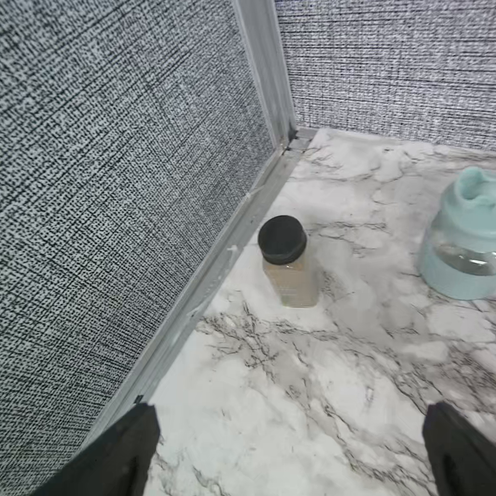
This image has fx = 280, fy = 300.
- up-down alignment to the pale teal lid, tool frame: up by 2.5 cm
- the pale teal lid lateral displacement from the jaws: right by 15.8 cm
